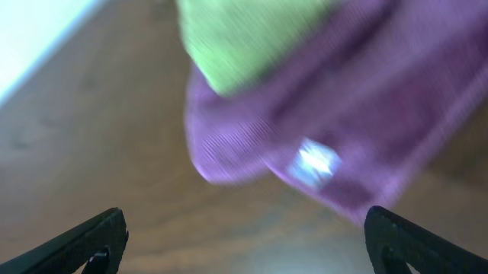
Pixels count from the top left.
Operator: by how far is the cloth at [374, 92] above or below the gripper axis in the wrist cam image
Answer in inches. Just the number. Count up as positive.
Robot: +1.3
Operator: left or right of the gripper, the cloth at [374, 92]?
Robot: right
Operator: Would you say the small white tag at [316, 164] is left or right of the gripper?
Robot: right
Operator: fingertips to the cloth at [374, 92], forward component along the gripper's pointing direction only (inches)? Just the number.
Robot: 2.9
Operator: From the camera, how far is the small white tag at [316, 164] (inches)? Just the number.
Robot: 6.5
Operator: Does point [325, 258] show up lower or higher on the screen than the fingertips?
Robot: lower
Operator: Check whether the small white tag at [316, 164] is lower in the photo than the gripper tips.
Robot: no
